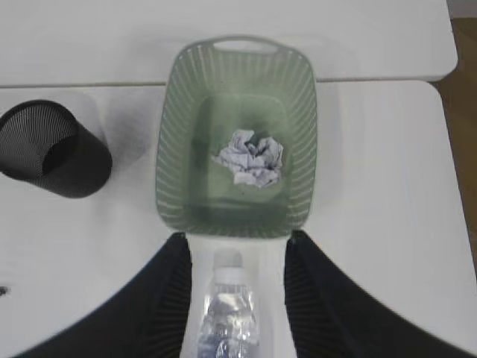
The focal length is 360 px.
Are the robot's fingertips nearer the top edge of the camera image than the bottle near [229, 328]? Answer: Yes.
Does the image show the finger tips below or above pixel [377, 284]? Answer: Above.
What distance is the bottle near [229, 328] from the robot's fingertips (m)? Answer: 0.258 m.
